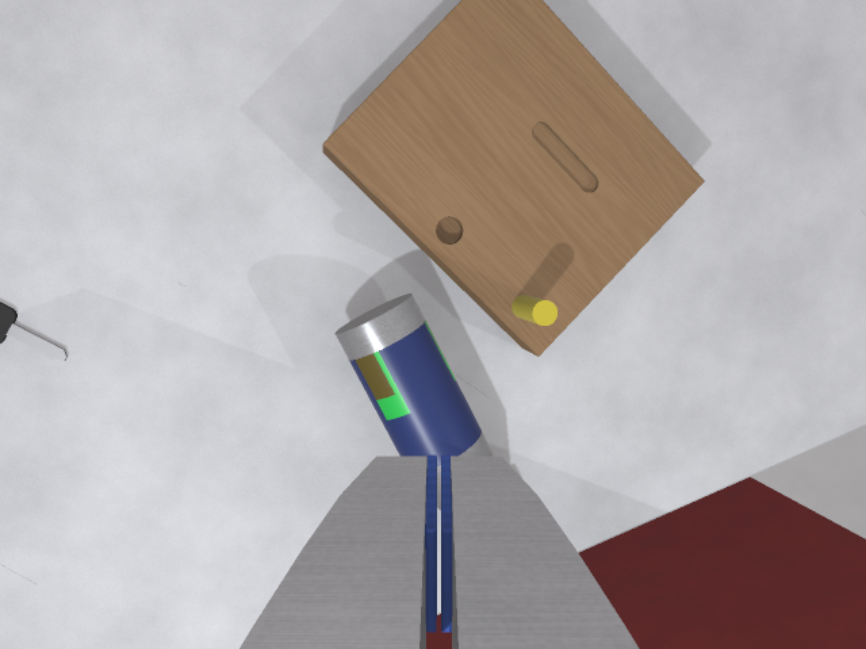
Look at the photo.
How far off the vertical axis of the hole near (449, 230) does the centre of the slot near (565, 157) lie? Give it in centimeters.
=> 7.0
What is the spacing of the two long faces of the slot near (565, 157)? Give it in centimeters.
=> 1.0
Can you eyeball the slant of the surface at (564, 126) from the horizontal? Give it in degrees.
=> 0
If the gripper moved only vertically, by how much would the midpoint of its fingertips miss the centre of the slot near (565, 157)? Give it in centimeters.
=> 13.4
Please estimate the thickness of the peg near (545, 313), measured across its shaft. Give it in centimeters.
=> 1.2
